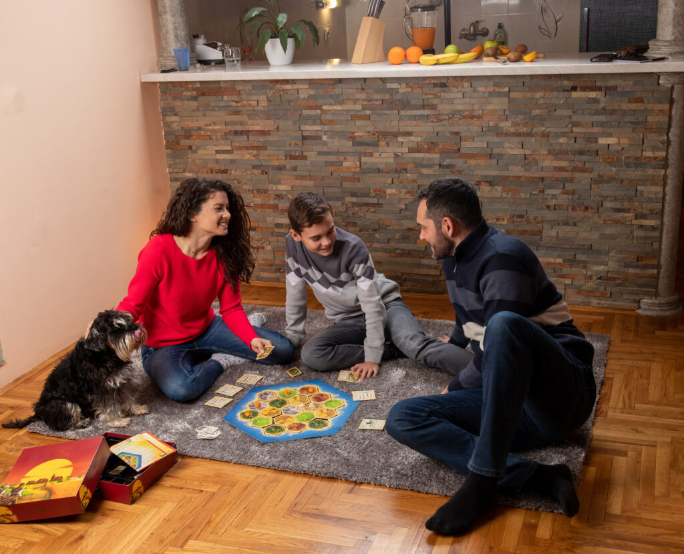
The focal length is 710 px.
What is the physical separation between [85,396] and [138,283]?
1.68 ft

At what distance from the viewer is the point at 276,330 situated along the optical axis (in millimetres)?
3725

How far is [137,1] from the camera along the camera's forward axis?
161 inches

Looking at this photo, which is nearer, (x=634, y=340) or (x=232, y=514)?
(x=232, y=514)

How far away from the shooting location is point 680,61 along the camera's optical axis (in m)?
3.37

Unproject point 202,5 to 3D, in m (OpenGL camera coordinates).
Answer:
(-1.04, 2.04, -5.31)

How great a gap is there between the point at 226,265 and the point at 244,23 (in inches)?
69.7

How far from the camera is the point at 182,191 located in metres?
3.02

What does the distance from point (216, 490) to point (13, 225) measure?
1.70m

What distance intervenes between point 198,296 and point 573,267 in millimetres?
2000

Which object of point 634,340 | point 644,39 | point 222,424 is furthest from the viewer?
point 644,39

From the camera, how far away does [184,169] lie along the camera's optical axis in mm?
4383

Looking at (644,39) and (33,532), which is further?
(644,39)

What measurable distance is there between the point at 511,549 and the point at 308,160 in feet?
8.56

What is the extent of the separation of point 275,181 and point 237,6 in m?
2.03

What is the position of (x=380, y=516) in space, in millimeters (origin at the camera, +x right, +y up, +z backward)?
(120, -753, -2225)

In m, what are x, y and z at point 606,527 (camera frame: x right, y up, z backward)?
(0.79, -0.75, -2.12)

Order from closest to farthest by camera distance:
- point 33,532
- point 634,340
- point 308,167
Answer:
point 33,532 < point 634,340 < point 308,167

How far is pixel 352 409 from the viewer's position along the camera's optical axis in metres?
2.85

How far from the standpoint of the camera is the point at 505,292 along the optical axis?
2225 mm

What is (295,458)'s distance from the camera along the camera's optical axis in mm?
2539

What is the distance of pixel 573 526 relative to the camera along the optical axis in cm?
213

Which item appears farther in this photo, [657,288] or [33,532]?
[657,288]
